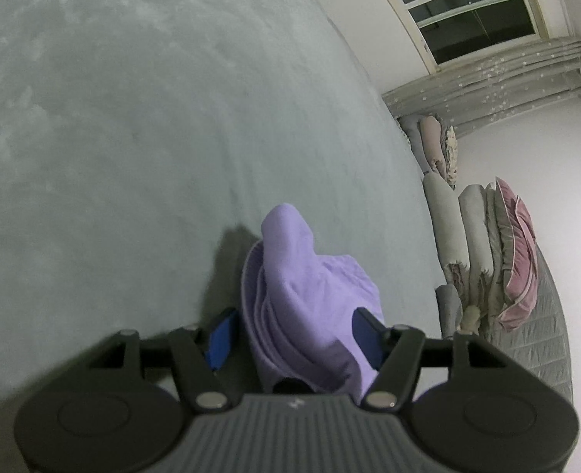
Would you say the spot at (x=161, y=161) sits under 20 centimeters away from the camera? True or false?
true
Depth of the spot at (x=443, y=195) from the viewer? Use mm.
1257 millimeters
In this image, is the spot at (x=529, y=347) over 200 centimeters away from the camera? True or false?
false
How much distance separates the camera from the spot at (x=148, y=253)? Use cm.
11 centimeters
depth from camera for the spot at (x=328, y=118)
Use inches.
15 inches
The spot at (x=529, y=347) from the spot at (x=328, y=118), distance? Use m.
1.66 meters
